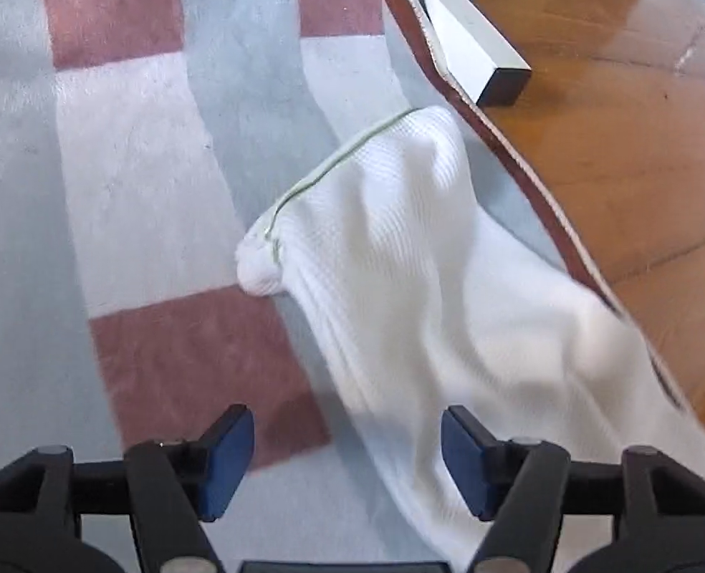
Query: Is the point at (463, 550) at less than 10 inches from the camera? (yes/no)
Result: yes
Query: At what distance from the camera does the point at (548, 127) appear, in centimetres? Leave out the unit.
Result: 33.6
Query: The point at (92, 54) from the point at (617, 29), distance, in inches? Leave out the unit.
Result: 22.2
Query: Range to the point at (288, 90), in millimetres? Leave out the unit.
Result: 256
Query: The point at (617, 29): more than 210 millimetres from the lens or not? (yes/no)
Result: yes
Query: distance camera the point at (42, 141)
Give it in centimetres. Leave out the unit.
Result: 19.7
